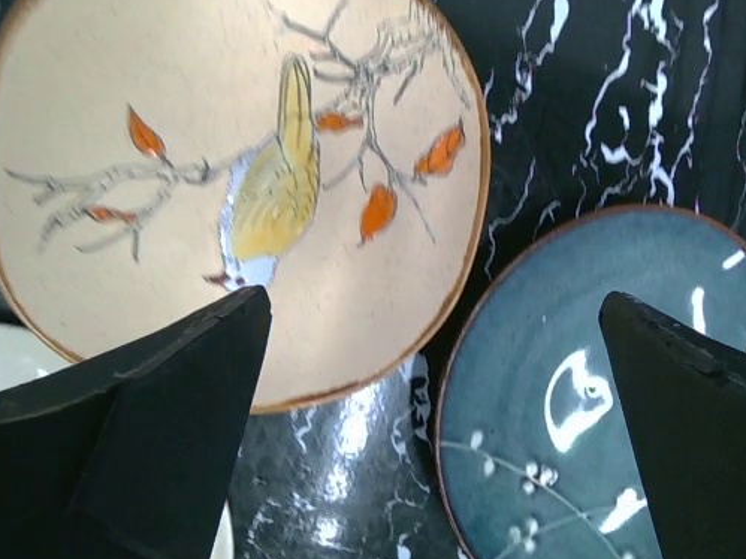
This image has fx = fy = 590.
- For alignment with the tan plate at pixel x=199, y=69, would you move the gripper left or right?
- From what I can see, left.
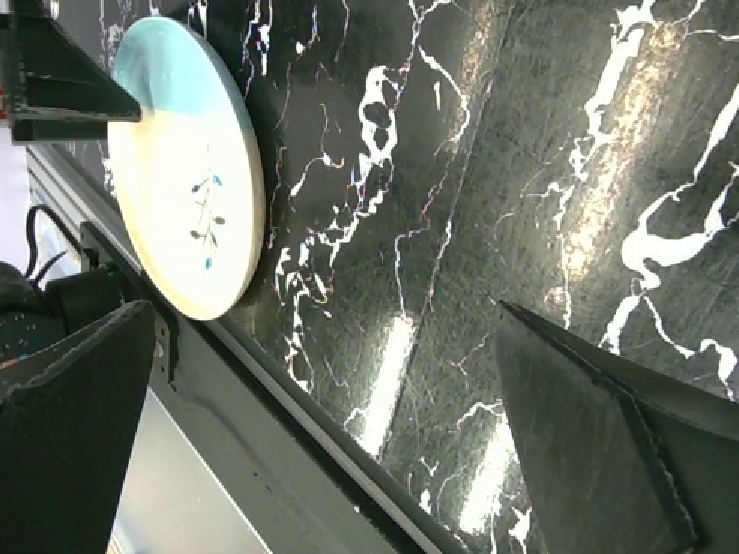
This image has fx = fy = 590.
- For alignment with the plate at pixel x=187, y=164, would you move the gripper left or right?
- From what I can see, left.
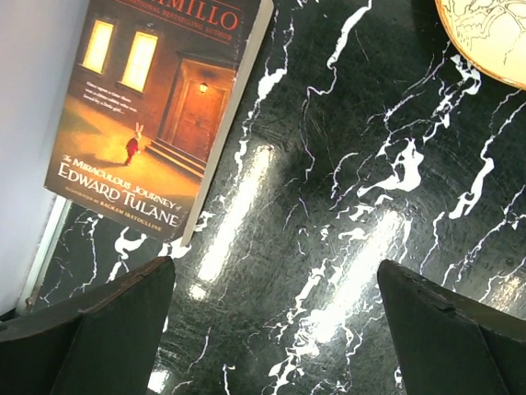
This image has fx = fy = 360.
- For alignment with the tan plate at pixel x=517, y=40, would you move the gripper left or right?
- From what I can see, right.
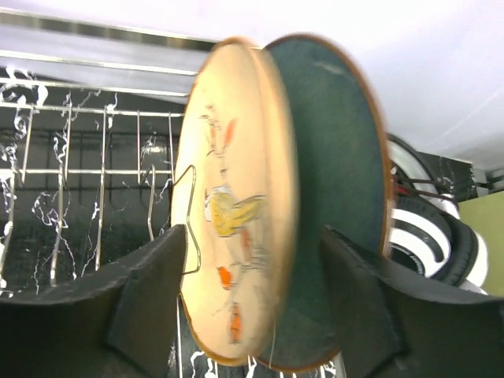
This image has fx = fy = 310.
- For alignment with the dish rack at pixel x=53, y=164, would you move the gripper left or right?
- From what I can see, left.
